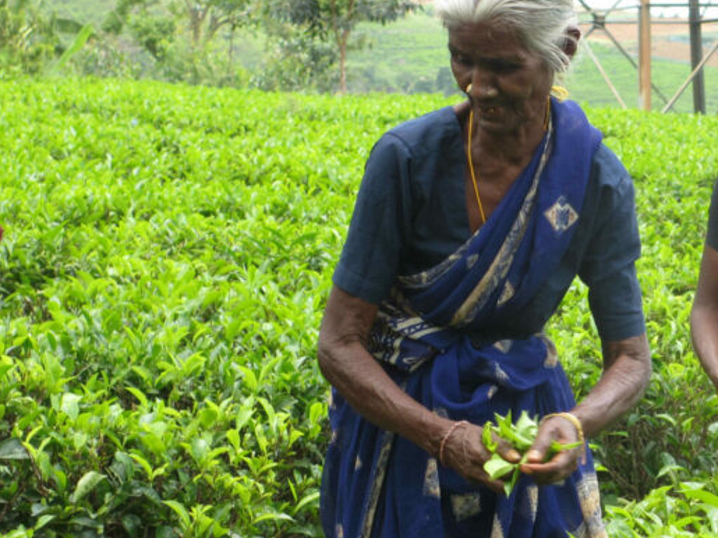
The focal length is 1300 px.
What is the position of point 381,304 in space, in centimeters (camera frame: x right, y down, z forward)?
(5, 7, 268)

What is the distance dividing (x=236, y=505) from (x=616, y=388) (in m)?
1.18

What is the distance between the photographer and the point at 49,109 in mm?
10857

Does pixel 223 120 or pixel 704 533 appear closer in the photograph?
pixel 704 533

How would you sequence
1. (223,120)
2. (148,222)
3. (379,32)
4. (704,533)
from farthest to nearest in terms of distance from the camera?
(379,32), (223,120), (148,222), (704,533)

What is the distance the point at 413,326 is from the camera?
2.63 meters

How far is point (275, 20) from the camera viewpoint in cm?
3076

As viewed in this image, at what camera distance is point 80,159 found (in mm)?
8071

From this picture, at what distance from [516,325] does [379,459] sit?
1.29ft

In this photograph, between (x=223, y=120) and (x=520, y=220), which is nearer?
(x=520, y=220)

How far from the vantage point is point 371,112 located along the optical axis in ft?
41.1

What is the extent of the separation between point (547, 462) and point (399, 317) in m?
0.46

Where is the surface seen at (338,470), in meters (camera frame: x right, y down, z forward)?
(-0.05, 0.44, 2.80)

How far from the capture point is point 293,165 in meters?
8.07

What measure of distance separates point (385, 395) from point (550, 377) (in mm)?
406

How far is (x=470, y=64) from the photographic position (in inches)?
97.5

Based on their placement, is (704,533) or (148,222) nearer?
(704,533)

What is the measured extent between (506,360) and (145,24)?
33914 mm

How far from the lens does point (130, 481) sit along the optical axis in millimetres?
3301

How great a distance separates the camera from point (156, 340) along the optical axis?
399 cm

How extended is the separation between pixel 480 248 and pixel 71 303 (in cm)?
264

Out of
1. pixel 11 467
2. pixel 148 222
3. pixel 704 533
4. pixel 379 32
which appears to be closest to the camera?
pixel 704 533

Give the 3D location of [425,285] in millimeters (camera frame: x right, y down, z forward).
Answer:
(135, 32, 2601)
